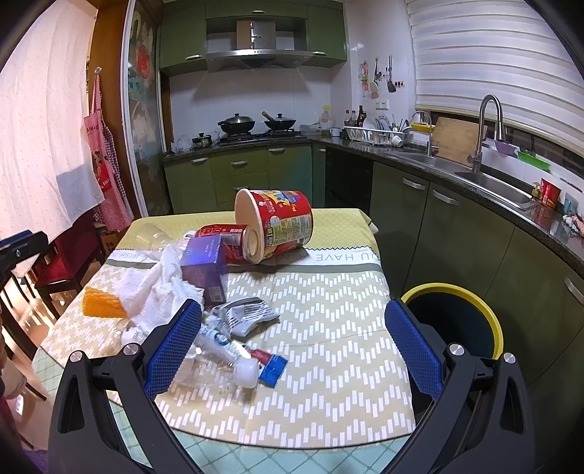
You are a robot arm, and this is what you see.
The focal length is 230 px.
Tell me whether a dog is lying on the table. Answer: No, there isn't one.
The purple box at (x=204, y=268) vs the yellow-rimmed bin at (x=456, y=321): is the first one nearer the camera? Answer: yes
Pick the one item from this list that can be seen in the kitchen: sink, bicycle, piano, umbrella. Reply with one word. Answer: Sink
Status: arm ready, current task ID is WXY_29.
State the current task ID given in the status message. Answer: WXY_29
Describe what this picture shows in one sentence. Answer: Black gripper fingers reach toward a table littered with crumpled wrappers, clear plastic and boxes, in a kitchen with dark green cabinets and a yellow-rimmed black bin.
